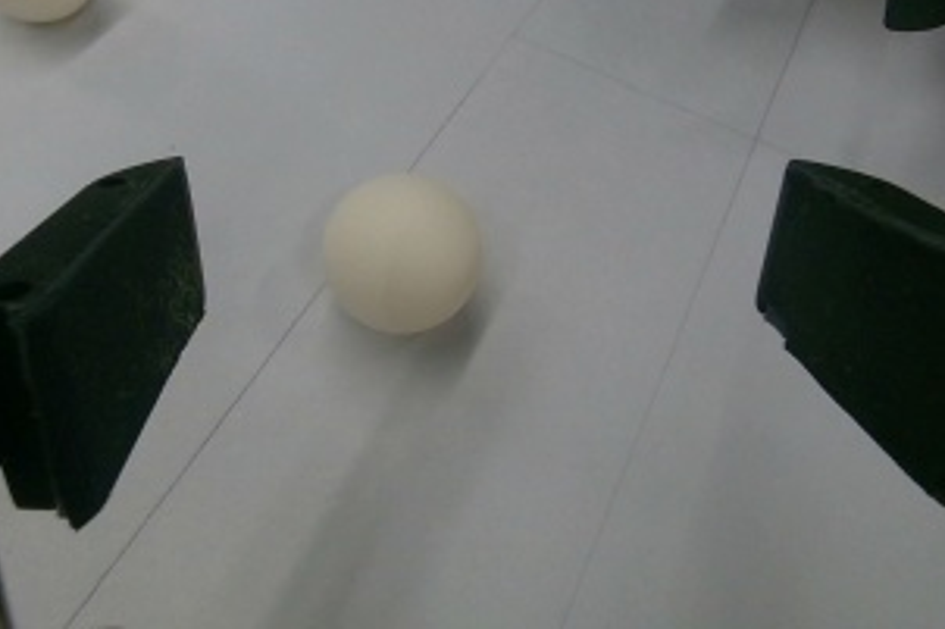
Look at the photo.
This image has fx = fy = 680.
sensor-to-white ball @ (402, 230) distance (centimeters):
16
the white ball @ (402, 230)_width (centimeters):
4
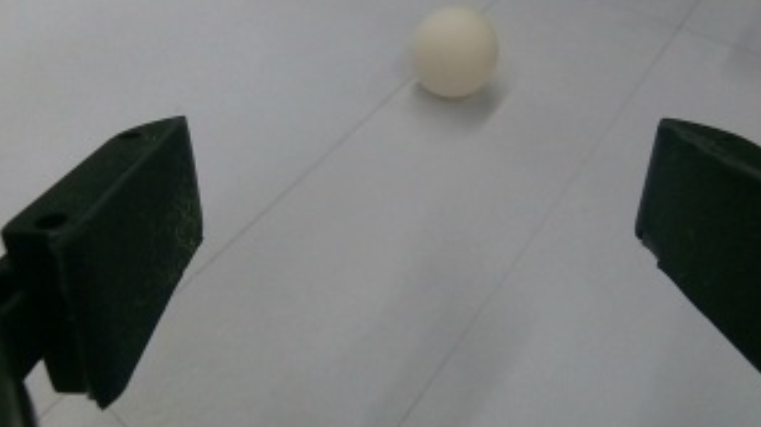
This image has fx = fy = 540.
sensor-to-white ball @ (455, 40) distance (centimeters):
23
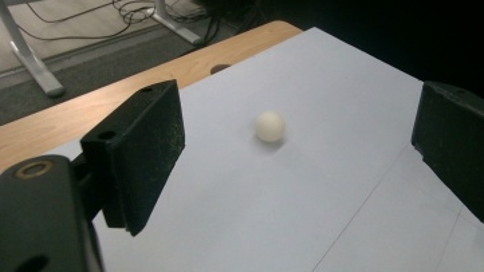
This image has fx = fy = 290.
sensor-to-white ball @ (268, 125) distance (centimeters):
36
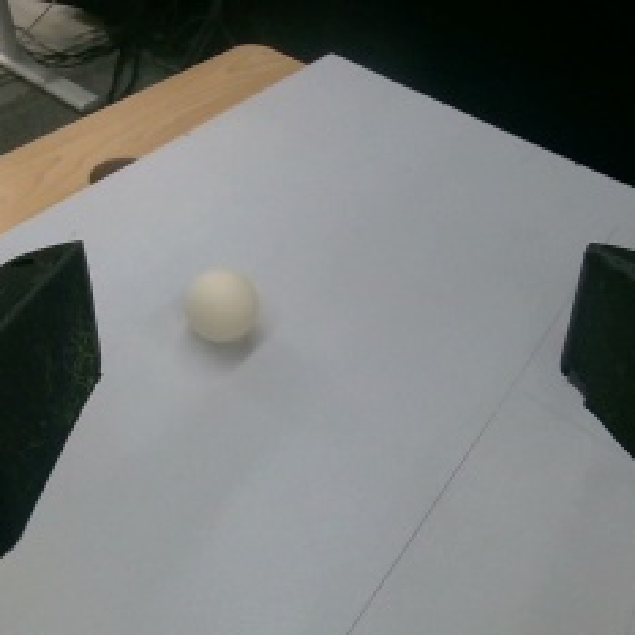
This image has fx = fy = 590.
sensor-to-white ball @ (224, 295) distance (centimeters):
30
